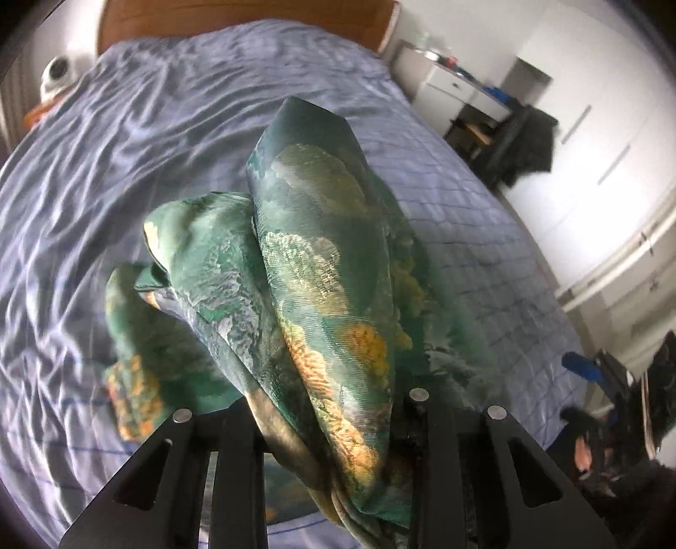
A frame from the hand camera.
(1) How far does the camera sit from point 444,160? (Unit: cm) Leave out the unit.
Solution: 66.7
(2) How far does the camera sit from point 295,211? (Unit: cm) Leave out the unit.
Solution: 6.7
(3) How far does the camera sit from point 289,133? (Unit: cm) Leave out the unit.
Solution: 7.2
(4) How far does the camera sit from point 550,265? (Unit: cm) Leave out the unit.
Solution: 170.2
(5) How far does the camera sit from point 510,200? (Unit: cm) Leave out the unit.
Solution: 195.5
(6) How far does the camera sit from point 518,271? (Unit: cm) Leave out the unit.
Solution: 47.0
